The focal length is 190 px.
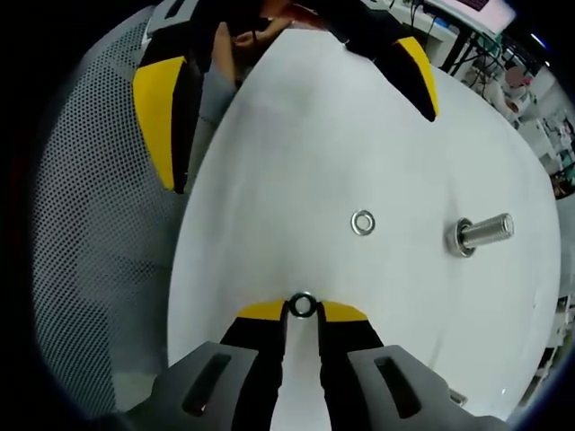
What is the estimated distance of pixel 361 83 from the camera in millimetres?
177

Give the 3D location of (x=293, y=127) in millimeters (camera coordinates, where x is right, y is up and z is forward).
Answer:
(-1, 83, 157)

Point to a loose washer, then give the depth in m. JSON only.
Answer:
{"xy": [363, 223], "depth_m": 0.135}

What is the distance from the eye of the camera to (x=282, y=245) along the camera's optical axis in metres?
0.13

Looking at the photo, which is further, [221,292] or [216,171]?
[216,171]

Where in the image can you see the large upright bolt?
(482, 233)

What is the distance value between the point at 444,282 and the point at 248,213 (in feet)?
0.57

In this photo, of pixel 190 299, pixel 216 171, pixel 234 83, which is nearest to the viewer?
pixel 190 299

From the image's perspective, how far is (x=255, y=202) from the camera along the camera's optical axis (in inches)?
5.47

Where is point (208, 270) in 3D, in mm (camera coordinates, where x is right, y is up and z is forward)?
(-63, -37, 127)

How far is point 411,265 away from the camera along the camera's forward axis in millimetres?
126

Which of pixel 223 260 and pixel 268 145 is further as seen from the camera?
pixel 268 145

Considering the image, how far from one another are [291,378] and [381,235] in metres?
0.13

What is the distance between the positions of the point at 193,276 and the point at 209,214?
5.0 centimetres

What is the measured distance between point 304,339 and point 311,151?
0.476ft

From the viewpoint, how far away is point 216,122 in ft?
0.55

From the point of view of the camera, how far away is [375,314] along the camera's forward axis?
0.386 ft

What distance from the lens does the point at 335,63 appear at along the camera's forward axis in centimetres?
18.9

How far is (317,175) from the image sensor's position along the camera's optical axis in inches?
5.67
